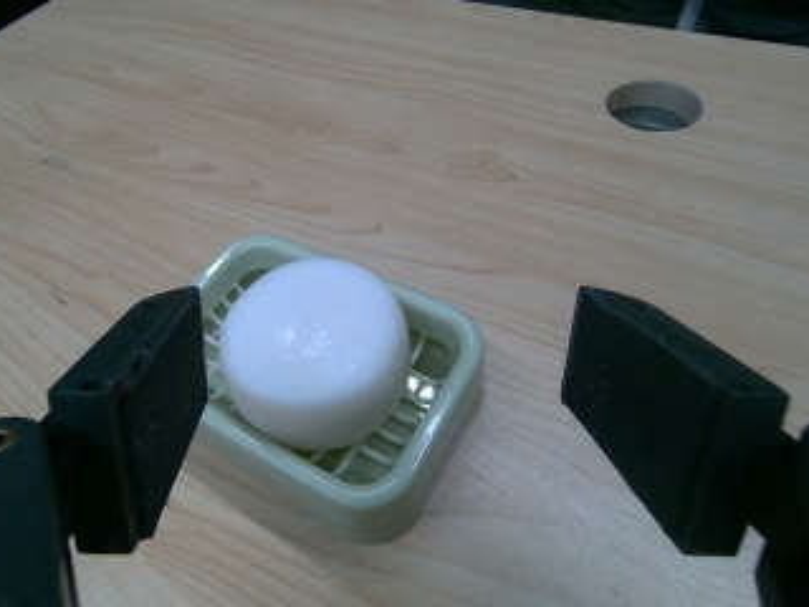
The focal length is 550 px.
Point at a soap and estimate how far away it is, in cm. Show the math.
Pixel: (312, 350)
Edge pixels: (249, 421), (386, 283)
Size in the image = √((386 - 249)² + (421 - 283)²) = 194 px
Physical size ≈ 6.6 cm
Distance from the camera = focal length · physical size / size in the image = 550 · 6.6 / 194 = 18.7 cm
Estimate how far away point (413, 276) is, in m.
0.259
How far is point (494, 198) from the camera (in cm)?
28.3
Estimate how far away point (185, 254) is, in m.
0.291
